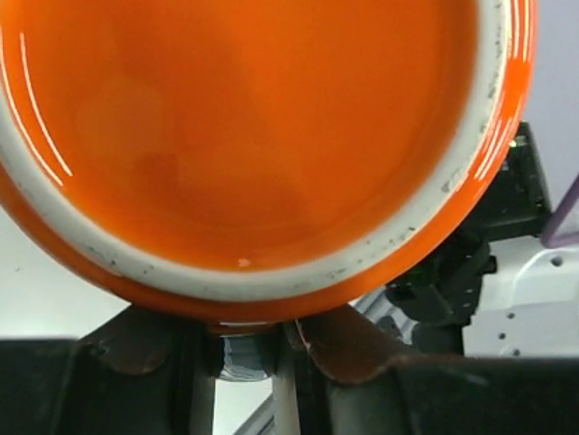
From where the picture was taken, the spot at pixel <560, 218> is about 33.3 cm away.
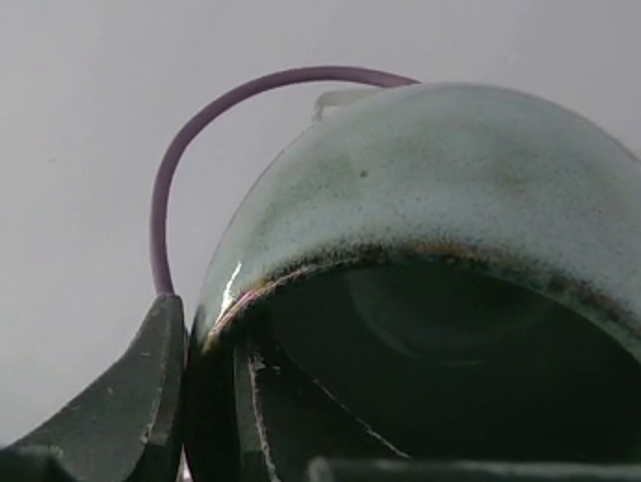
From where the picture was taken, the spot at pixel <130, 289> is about 78.5 cm away.
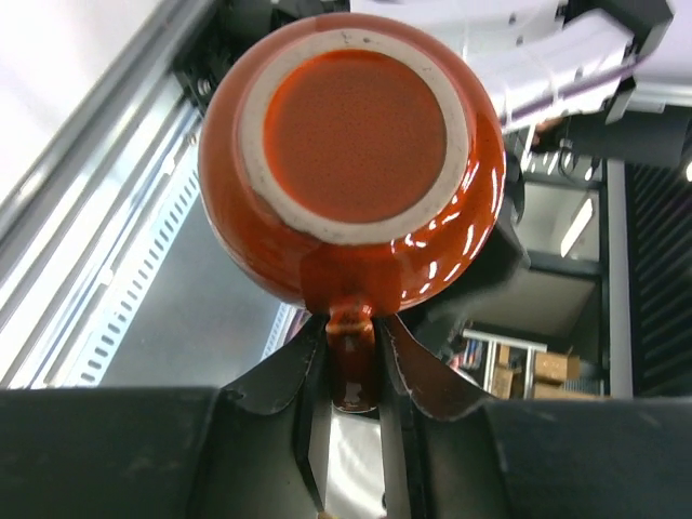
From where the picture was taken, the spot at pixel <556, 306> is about 364.6 cm away.
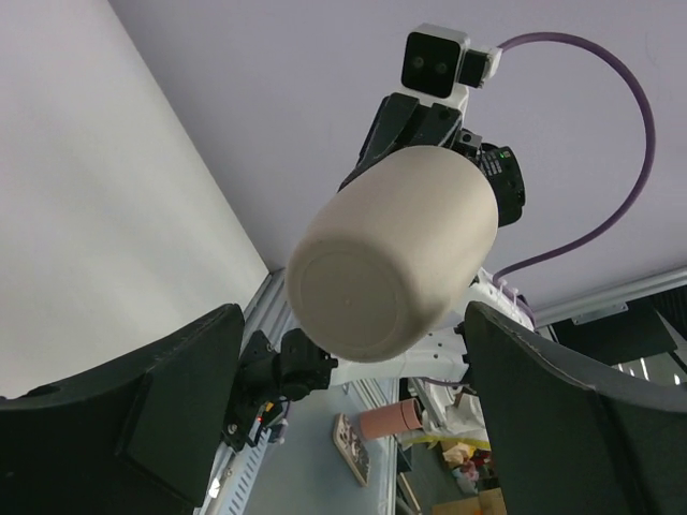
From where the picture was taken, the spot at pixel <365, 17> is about 66.7 cm away.
